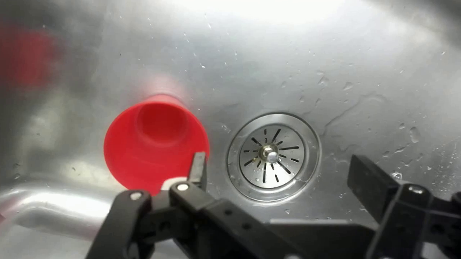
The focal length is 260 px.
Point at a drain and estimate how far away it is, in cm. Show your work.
Location: (272, 157)
Edges: (248, 197), (297, 118)
Size in the image = √((297 − 248)² + (197 − 118)²) = 93 px
Real size ≈ 11.0 cm
Depth = focal length × real size / size in the image = 260 × 11.0 / 93 = 30.8 cm
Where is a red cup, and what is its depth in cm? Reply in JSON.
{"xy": [156, 135], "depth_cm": 27.6}
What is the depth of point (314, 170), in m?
0.320
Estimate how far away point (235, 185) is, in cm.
31.1
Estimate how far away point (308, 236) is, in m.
0.088
